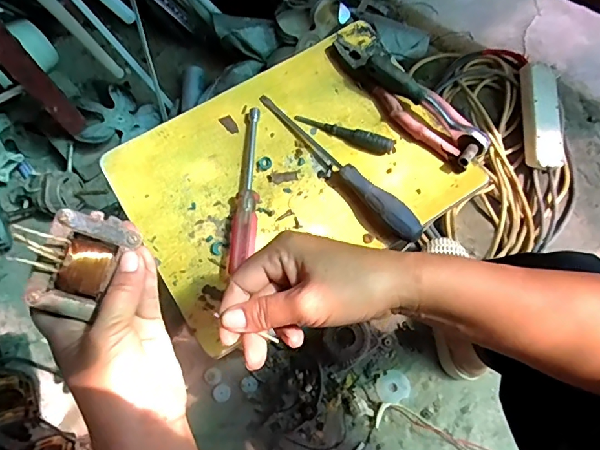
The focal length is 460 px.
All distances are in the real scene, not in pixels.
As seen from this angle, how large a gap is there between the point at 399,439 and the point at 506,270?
1.910ft

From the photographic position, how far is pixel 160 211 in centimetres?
44.8

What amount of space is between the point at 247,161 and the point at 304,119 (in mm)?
77

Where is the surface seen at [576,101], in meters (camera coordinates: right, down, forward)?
(0.611, -0.272, 1.008)

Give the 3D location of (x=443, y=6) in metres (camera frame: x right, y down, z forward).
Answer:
(0.357, -0.543, 1.133)

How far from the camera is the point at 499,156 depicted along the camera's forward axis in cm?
90.9

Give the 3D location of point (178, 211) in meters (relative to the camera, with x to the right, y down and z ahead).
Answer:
(-0.120, -0.014, 0.449)

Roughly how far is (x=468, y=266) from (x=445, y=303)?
2.9 cm

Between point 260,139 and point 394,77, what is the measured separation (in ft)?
0.493

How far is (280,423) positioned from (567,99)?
904mm

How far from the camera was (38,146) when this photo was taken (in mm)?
916

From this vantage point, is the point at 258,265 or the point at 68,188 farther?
the point at 68,188

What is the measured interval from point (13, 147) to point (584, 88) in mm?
1250

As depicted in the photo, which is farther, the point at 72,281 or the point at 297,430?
the point at 297,430

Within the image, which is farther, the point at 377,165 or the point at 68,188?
the point at 68,188

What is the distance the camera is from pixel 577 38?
41.47 inches

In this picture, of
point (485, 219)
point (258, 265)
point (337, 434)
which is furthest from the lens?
point (485, 219)

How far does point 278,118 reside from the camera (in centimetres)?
48.2

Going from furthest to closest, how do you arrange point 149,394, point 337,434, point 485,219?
point 485,219 → point 337,434 → point 149,394

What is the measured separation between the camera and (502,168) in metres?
0.912

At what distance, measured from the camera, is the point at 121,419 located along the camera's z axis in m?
0.263

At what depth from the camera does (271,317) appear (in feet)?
0.969

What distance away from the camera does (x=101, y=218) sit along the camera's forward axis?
1.067ft
